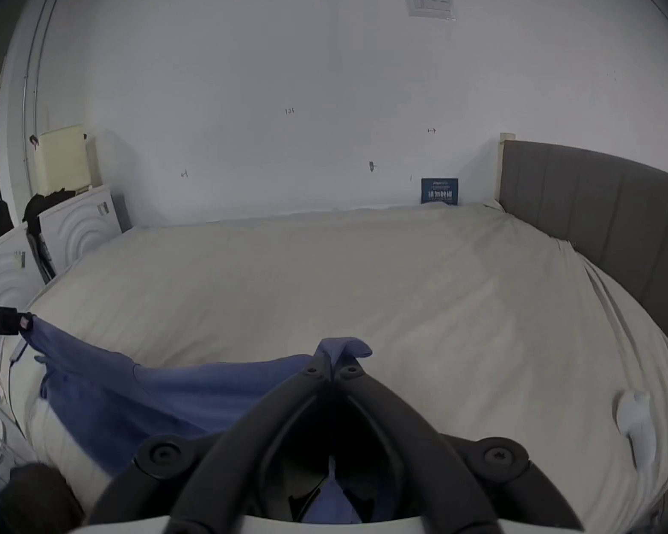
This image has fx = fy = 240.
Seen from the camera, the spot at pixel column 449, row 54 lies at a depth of 27.2 in.
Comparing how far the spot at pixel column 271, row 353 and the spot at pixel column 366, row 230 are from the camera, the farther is the spot at pixel column 366, row 230.
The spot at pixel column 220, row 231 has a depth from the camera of 35.3 in.
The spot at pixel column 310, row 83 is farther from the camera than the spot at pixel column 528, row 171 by 8.0 in.
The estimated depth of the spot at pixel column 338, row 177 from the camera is 40.9 in.
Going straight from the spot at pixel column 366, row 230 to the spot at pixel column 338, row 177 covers 16.4 in.
